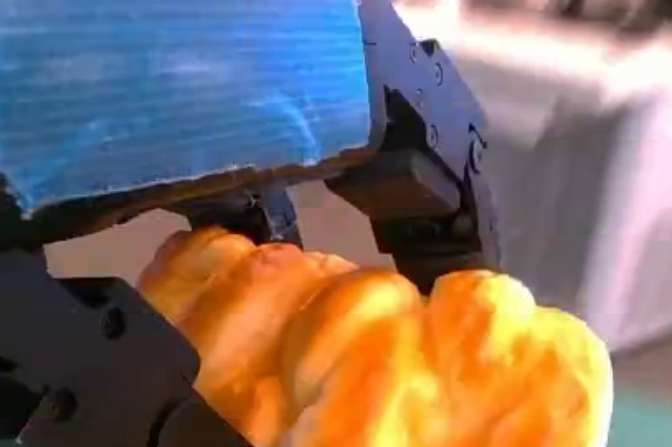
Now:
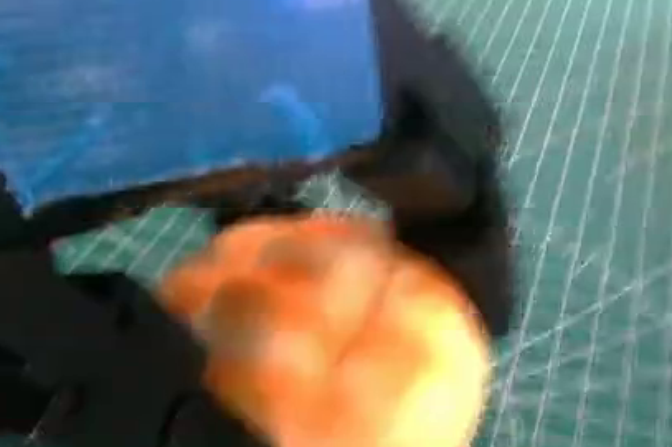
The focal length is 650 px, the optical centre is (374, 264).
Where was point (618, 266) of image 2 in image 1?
out of view
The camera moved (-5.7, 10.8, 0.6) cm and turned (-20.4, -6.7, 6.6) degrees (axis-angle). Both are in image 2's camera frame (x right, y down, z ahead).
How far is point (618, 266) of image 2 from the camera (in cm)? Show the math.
Same point in image 1: out of view, so can't triangulate
Depth by eye ~ 19.4 cm
